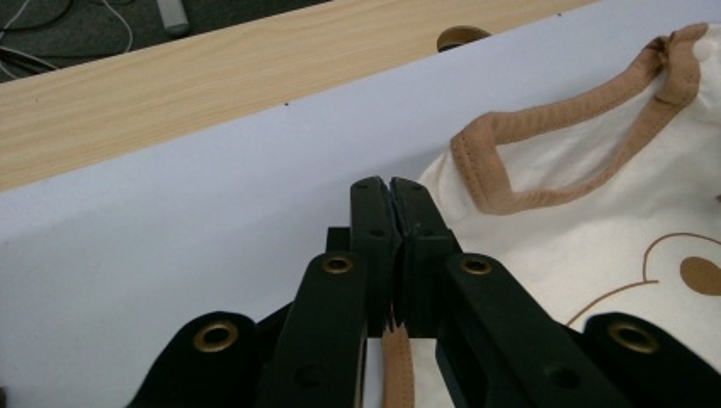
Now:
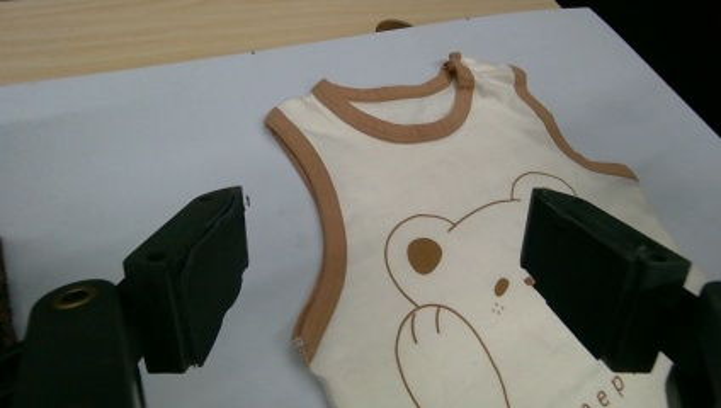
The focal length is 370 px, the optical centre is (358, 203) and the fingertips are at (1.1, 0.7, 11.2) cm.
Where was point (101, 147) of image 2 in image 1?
[116, 254]
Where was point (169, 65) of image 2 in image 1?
[191, 134]
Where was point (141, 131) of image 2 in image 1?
[161, 227]
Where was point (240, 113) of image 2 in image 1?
[276, 188]
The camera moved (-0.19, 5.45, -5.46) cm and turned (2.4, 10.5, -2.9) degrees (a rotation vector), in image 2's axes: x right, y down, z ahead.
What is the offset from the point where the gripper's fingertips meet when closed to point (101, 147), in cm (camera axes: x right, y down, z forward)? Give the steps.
Match in image 1: (116, 254)
Lens distortion: small
Without the rotation = (116, 254) rotated by (-2.4, -10.5, 2.9) degrees = (-1, 263)
Parallax in y = 263 - 147 = 116 px
Pixels from centre = 263 - 203 = 60 px
Depth = (focal length * move down - pixels from centre * move ahead) / parallax = (370 * 5.45 - 60 * (-5.46)) / 116 = (2016.5 - (-327.6)) / 116 = 2344.1 / 116 = 20.2 cm
Right of the camera: about -14.2 cm
Down from the camera: about -3.1 cm
Offset = (right, down, depth) - fingertips = (-14.2, -3.1, 20.2) - (1.1, 0.7, 11.2) = (-15.3, -3.8, 9.0) cm
Between the fingers? no
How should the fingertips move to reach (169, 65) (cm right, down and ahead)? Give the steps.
Match in image 1: (191, 134)
Lens distortion: small
Without the rotation = (191, 134) rotated by (-2.4, -10.5, 2.9) degrees = (107, 132)
Parallax in y = 132 - 65 = 67 px
Pixels from centre = 132 - 203 = -71 px
Depth = (focal length * move down - pixels from centre * move ahead) / parallax = (370 * 5.45 - (-71) * (-5.46)) / 67 = (2016.5 - 387.66) / 67 = 1628.84 / 67 = 24.3 cm
Right of the camera: about -12.6 cm
Down from the camera: about -9.2 cm
Offset = (right, down, depth) - fingertips = (-12.6, -9.2, 24.3) - (1.1, 0.7, 11.2) = (-13.7, -9.9, 13.1) cm
Between the fingers? no
